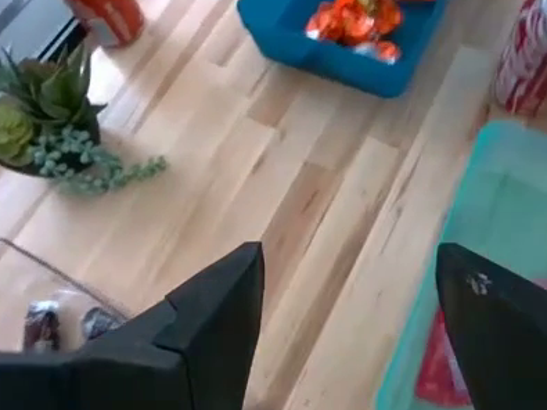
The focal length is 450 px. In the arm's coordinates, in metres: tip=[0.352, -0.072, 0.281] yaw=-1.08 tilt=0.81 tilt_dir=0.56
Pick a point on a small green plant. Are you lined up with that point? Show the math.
Small green plant: pixel (2, 128)
Going straight down, the gripper lands at: (354, 367)
Error right in the picture: about -0.308 m
Error up in the picture: about 0.193 m
Picture right, in the arm's axes = (cos(yaw), sin(yaw)) = (cos(-1.08), sin(-1.08)) = (0.471, -0.882)
Picture up, in the arm's axes = (-sin(yaw), cos(yaw)) = (0.882, 0.471)
Move = error right * picture right + error up * picture up = -0.308 * (0.471, -0.882) + 0.193 * (0.882, 0.471) = (0.025, 0.363) m
New position = tip + move = (0.352, -0.072) + (0.025, 0.363) = (0.377, 0.291) m
Distance to move = sqrt(0.025^2 + 0.363^2) = 0.364 m
Lined up (within 0.02 m)? 0.364 >= 0.02, so no
